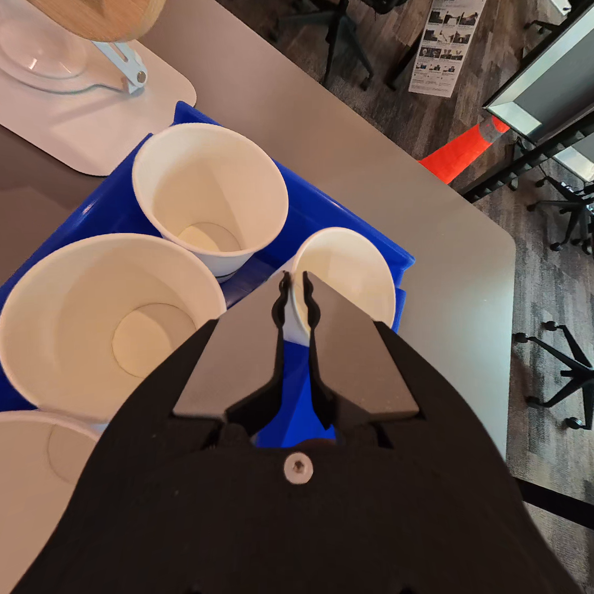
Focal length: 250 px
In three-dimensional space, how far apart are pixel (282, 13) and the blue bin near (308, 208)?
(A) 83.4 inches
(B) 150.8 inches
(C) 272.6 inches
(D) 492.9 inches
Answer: A
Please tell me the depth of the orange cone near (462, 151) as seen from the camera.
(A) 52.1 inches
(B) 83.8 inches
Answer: A
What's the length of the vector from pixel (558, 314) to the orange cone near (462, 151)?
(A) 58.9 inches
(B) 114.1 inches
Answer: A
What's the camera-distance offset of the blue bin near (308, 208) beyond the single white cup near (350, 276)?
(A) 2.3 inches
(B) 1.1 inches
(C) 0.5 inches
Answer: B
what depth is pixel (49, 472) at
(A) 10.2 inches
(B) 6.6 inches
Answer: B
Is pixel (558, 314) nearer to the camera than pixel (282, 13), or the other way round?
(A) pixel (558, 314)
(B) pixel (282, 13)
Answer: B
